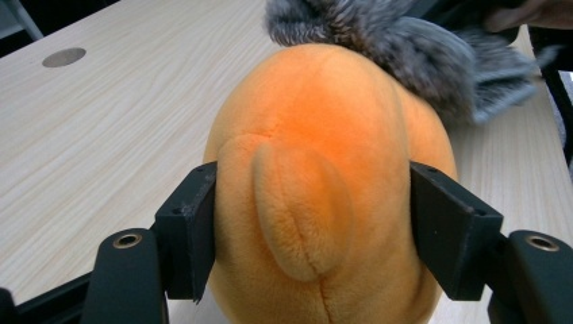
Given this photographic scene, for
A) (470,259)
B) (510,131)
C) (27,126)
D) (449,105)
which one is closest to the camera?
(470,259)

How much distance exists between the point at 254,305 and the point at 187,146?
0.596 ft

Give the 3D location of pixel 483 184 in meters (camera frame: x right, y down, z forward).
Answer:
(0.132, 0.015, 0.195)

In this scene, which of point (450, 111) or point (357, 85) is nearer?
point (357, 85)

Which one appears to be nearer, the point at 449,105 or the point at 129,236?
the point at 129,236

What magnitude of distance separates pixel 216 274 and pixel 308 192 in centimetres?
3.9

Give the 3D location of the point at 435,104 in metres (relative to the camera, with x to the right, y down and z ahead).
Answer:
(0.069, -0.027, 0.134)

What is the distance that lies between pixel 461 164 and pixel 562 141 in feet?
0.282

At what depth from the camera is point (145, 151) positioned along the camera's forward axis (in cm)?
23.8

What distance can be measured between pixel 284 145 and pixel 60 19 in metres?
2.184

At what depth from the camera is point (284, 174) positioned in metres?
0.073

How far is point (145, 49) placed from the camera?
0.362 m

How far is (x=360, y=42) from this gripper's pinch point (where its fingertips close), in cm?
6.5

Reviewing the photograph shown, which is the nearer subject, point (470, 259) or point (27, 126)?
point (470, 259)

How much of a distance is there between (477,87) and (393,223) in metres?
0.109

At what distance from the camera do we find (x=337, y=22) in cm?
12.7

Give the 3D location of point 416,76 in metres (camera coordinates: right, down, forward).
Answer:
(0.056, -0.037, 0.126)

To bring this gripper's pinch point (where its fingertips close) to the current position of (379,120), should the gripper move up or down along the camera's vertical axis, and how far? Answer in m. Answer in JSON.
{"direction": "up", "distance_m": 0.019}

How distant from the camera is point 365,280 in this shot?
7.6cm

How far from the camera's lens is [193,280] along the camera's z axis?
69 millimetres

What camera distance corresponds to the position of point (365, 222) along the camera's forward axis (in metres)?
0.075

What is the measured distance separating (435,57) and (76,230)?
232 millimetres

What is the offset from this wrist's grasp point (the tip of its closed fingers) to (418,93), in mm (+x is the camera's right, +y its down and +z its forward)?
(49, -38, 17)

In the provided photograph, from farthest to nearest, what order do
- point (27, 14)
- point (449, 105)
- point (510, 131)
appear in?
point (27, 14)
point (510, 131)
point (449, 105)

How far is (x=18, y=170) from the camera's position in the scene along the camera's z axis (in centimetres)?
23.4

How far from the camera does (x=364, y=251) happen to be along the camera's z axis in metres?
0.075

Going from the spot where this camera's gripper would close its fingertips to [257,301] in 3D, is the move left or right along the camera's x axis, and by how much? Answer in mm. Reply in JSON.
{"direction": "left", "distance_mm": 18}
